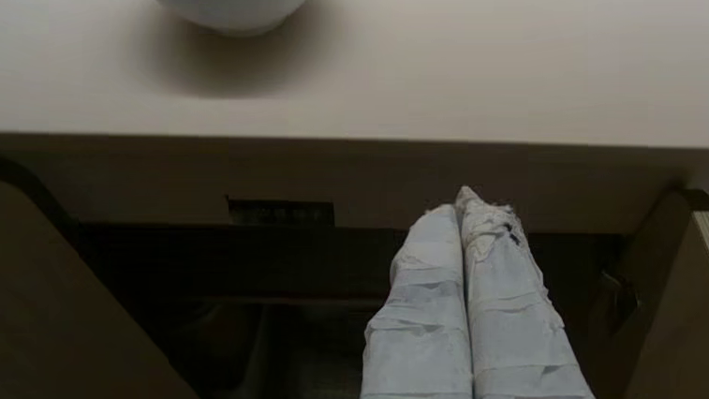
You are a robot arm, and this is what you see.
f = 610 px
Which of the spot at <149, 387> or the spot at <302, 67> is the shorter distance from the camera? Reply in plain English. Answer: Looks like the spot at <302, 67>.
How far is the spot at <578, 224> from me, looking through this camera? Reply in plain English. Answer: Maybe 0.381 m.
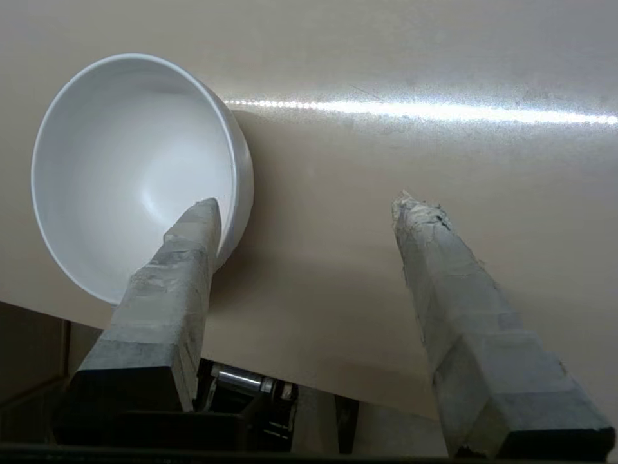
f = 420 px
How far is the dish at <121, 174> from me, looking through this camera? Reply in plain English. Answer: Maybe 0.232 m.
